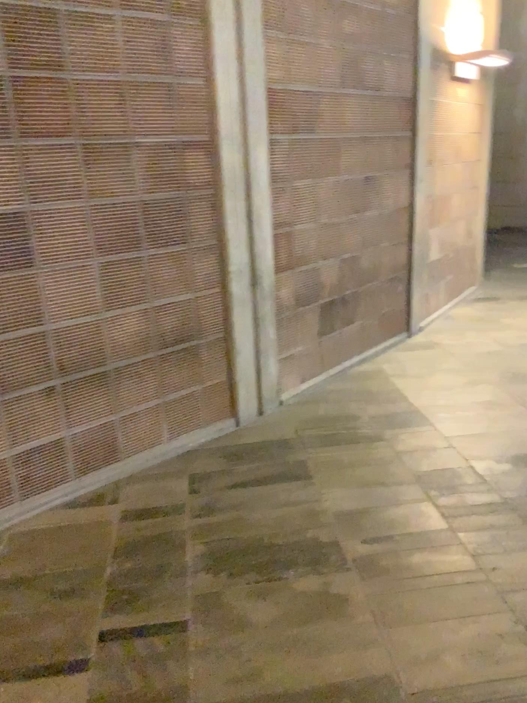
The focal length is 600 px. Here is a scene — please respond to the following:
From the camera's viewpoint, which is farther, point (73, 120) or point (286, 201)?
point (286, 201)

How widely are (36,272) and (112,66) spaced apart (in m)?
0.92

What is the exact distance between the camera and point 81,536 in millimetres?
2482

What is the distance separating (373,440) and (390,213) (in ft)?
6.17

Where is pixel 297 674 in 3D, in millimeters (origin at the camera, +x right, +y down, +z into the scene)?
(102, 958, 1784)

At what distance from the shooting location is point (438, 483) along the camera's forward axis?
9.02ft

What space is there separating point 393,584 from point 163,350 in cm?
155

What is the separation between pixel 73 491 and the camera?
9.14 ft

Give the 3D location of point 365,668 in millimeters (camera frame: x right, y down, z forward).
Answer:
(303, 944, 1788)

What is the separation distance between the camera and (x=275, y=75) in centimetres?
313

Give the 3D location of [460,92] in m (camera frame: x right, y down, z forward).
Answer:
(1.65, -2.16, 4.97)

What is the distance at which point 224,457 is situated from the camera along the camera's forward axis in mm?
3087

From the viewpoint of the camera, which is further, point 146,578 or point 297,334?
point 297,334

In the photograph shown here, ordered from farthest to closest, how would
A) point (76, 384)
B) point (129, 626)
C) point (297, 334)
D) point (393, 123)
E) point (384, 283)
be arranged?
point (384, 283) → point (393, 123) → point (297, 334) → point (76, 384) → point (129, 626)

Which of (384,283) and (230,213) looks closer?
(230,213)

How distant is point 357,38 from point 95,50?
1.84 metres

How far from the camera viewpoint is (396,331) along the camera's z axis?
186 inches

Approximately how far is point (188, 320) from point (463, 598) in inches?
70.5

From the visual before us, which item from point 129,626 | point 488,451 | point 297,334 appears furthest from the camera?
point 297,334

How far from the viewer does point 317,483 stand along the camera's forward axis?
111 inches

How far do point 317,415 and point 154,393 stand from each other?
1.01 metres

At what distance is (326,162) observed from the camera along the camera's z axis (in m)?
3.59

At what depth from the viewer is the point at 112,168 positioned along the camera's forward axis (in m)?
2.61
